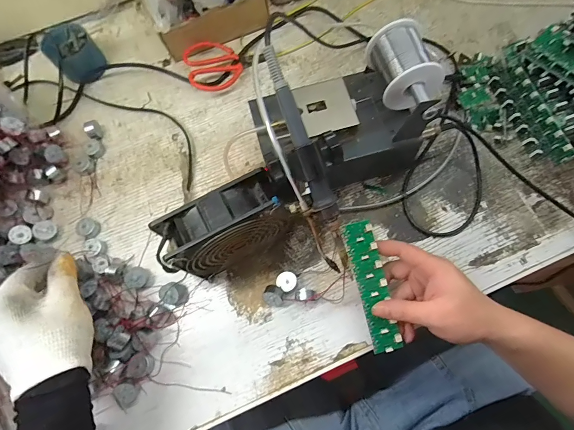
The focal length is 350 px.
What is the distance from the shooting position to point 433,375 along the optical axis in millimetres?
456

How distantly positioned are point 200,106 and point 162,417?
1.295ft

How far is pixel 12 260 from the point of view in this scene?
0.434 m

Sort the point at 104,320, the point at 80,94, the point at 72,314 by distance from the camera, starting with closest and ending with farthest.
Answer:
the point at 72,314 < the point at 104,320 < the point at 80,94

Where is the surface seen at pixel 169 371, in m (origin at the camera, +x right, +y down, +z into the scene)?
(-0.129, 0.174, 0.390)

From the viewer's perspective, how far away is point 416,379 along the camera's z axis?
1.523ft

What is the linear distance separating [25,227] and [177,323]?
0.743ft

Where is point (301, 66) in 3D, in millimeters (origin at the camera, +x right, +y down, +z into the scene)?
(23, -217, 517)

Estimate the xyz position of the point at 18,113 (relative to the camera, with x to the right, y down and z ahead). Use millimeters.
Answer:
(-341, -129, 474)

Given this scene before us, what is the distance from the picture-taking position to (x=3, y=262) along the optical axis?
0.433 meters

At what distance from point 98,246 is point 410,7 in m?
0.557

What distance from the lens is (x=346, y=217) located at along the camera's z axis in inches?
17.10

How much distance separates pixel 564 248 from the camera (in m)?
0.386

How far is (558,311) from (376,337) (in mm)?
840

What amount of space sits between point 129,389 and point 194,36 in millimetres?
465

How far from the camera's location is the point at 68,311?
31.9cm

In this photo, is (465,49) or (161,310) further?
(465,49)

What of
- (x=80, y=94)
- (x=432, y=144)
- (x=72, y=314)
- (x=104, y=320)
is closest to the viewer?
(x=72, y=314)

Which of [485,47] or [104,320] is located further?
[485,47]

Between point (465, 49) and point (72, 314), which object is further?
point (465, 49)

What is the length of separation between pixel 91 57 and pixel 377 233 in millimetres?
482

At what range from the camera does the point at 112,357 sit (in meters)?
0.385

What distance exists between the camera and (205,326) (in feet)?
1.328
